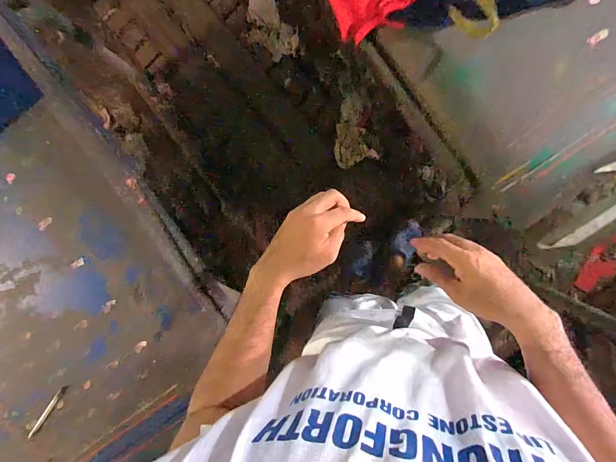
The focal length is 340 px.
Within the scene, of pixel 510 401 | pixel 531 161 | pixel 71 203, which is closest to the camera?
pixel 510 401

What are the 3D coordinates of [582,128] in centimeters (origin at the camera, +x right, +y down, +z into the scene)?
(40.6, -15.1, 50.7)

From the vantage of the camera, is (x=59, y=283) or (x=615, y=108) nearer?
(x=615, y=108)

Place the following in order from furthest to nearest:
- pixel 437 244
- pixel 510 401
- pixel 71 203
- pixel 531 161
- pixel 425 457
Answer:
pixel 71 203, pixel 531 161, pixel 437 244, pixel 510 401, pixel 425 457

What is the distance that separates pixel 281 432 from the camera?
0.287 metres

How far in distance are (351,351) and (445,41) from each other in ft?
1.530

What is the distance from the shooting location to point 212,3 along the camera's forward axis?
1.417 meters

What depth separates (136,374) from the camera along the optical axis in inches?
27.19

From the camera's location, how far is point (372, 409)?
1.007ft

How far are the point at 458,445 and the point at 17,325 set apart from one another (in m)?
0.820

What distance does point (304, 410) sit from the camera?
306 millimetres

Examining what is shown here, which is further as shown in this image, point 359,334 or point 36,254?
point 36,254

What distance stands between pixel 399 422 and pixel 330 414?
59 mm

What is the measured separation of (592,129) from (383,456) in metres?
0.543

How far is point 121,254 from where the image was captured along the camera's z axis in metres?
0.688

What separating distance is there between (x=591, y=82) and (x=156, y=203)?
0.780 metres

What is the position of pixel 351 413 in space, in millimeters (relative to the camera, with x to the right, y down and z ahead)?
(38, 160, 299)

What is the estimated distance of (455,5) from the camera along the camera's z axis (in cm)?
47.9

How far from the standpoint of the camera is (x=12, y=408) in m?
0.702

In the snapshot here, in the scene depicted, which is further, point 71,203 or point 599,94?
point 71,203

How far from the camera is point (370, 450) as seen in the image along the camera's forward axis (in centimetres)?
26.1

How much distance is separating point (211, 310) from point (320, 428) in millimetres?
471

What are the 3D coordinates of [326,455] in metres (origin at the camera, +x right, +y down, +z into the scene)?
(0.014, 0.169, 0.258)
